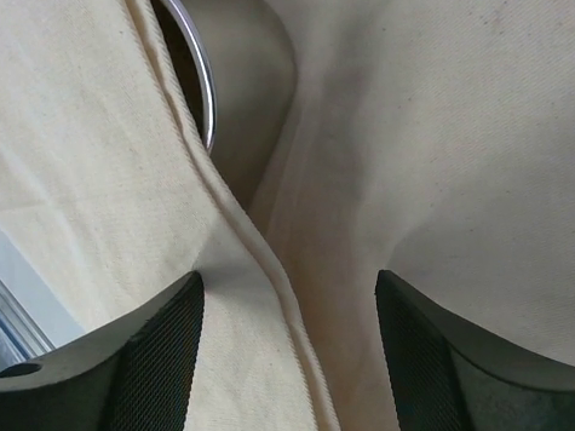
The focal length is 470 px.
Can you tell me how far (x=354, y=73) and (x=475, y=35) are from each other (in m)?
0.034

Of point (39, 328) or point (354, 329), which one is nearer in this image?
point (354, 329)

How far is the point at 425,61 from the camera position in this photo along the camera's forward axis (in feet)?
0.389

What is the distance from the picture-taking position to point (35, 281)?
37.4 cm

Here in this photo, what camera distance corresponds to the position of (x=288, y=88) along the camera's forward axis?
0.144 metres

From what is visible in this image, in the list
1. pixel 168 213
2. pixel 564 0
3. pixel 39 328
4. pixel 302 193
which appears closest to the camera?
pixel 564 0

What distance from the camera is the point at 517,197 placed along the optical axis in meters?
0.117

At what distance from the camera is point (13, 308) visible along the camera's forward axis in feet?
1.427

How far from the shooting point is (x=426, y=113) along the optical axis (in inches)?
4.86

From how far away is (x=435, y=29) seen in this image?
114mm

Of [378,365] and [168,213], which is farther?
[378,365]

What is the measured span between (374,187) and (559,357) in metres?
0.070

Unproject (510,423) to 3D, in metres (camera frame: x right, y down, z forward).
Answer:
(0.029, 0.027, 0.059)

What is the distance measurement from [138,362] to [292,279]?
97 millimetres

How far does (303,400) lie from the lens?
0.499 ft

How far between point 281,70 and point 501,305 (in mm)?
93

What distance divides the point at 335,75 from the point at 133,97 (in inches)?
2.24

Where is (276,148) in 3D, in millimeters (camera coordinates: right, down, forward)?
(-4, -23, 161)

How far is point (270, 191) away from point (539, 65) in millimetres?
95

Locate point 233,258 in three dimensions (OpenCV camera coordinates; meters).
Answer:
(-0.016, 0.012, 0.135)

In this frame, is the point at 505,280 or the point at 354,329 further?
the point at 354,329

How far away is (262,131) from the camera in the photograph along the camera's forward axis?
14.3cm

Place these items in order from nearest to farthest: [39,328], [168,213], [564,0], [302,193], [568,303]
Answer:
[564,0], [568,303], [168,213], [302,193], [39,328]
